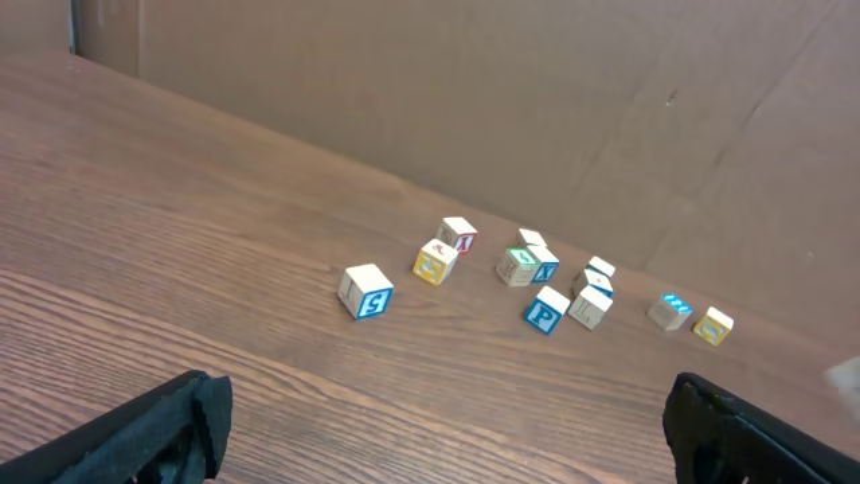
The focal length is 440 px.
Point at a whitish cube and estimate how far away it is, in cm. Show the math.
Pixel: (669, 311)
Opposite edges: (659, 324), (680, 299)
Apparent size = sqrt((680 - 659)**2 + (324 - 299)**2) = 33 px
Physical size ~ 3.8 cm
Depth = focal length * physical size / apparent size = 440 * 3.8 / 33 = 50.7 cm
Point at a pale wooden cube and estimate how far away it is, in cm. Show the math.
Pixel: (366, 291)
Opposite edges: (347, 269), (382, 313)
Apparent size = sqrt((382 - 347)**2 + (313 - 269)**2) = 56 px
Physical size ~ 4.7 cm
Depth = focal length * physical size / apparent size = 440 * 4.7 / 56 = 36.9 cm
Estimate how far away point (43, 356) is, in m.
0.241
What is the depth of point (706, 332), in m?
0.530
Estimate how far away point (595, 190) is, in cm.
60.7
